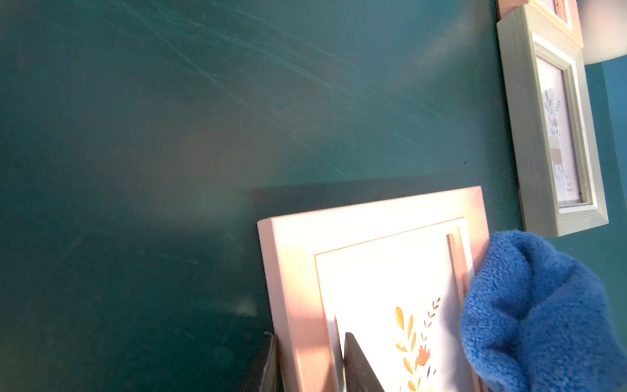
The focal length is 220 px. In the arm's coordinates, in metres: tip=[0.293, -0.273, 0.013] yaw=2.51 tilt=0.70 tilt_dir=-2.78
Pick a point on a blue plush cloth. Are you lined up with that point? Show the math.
Blue plush cloth: at (538, 338)
Where the gripper would land if lowered vertically: (311, 327)
Offset right in the picture: about 0.107 m
Offset up in the picture: about -0.011 m
Picture right, in the arm's axes = (cos(yaw), sin(yaw)) = (cos(2.51), sin(2.51)) = (-0.807, 0.590)
Picture up, in the arm's axes = (-sin(yaw), cos(yaw)) = (-0.590, -0.807)
Move = offset right * picture right + offset up * picture up = 0.107 * (-0.807, 0.590) + (-0.011) * (-0.590, -0.807) = (-0.080, 0.072) m
Goal = tip + move = (0.293, -0.273) + (-0.080, 0.072) = (0.213, -0.201) m
Distance to move = sqrt((-0.080)^2 + 0.072^2) = 0.108 m
Lined up (within 0.02 m)? 0.108 >= 0.02, so no
